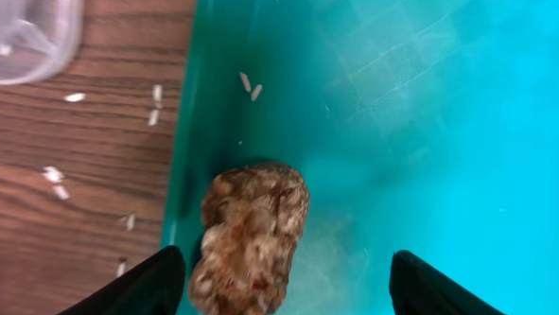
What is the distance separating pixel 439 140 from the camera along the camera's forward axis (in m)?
0.117

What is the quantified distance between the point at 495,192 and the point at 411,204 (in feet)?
0.112

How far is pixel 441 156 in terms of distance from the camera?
0.118 meters

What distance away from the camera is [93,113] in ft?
0.393

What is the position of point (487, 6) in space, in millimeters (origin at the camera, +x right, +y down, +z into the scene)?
(73, -53, 104)

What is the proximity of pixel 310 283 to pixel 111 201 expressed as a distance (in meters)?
0.091

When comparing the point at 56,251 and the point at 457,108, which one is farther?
the point at 56,251

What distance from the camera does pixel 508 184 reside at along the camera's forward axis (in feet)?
0.396

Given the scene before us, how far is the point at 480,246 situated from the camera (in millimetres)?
128

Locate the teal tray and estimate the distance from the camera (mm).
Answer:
[439, 125], 115 mm

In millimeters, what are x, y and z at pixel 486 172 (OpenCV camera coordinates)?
(83, 6, 120)

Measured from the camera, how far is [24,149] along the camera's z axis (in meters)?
0.124

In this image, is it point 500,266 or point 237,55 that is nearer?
point 237,55

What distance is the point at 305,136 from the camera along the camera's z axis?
4.62 inches

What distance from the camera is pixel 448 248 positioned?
128mm

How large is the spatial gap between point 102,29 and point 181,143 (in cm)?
4.9

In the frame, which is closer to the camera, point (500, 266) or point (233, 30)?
point (233, 30)

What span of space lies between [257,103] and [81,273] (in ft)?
0.360
